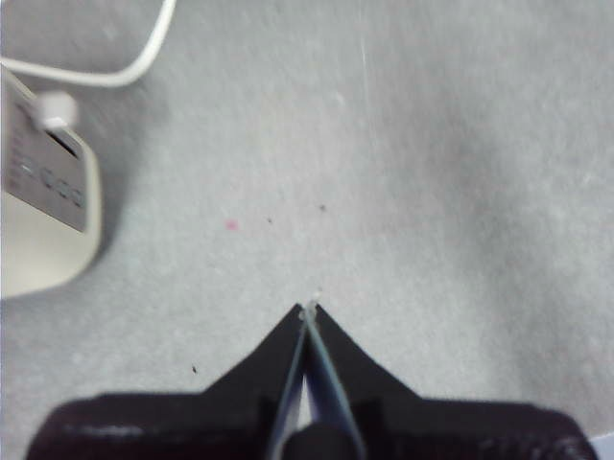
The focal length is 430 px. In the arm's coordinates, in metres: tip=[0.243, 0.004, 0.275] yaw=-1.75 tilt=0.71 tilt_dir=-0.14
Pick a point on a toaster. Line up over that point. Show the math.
Toaster: at (43, 221)
Spot straight below the gripper: (320, 356)
Gap right in the image ≈ -0.192 m
Gap up in the image ≈ 0.083 m
Image right, in the arm's axes = (cos(yaw), sin(yaw)) = (cos(-1.75), sin(-1.75)) = (-0.178, -0.984)
Image up, in the arm's axes = (-sin(yaw), cos(yaw)) = (0.984, -0.178)
Move = gap right × image right + gap up × image up = -0.192 × (-0.178, -0.984) + 0.083 × (0.984, -0.178) = (0.116, 0.174) m
Goal = tip + move = (0.243, 0.004) + (0.116, 0.174) = (0.359, 0.178) m
Distance to move = √(0.116² + 0.174²) = 0.209 m
Lined up before the move (within 0.02 m)? 0.209 ≥ 0.02, so no
